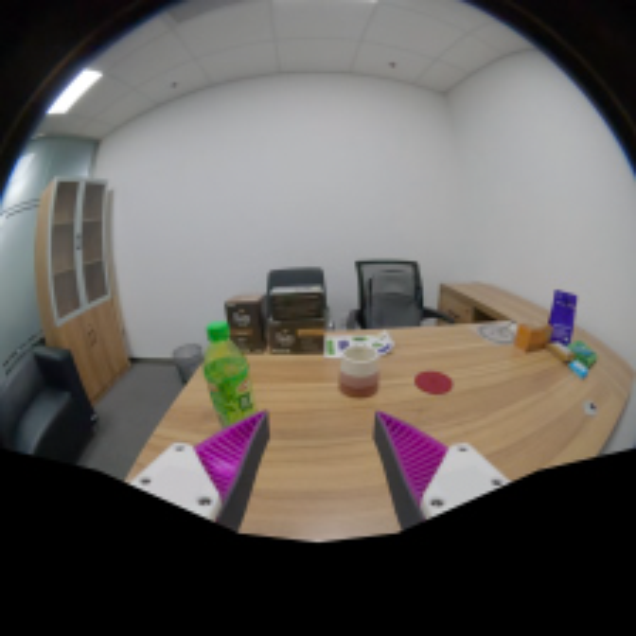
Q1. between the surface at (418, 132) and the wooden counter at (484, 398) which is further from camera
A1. The surface at (418, 132).

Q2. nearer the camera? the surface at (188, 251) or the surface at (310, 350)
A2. The surface at (310, 350).

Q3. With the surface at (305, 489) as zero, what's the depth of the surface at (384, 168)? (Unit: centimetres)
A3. Approx. 133.4 cm.

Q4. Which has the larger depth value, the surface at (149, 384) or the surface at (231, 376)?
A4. The surface at (149, 384).

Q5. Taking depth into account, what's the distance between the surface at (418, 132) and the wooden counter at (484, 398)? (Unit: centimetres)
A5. Approx. 206.1 cm.

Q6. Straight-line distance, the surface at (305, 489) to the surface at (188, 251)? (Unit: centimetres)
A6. Approx. 196.4 cm.

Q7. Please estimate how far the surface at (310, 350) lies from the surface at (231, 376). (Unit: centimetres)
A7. Approx. 36.7 cm.

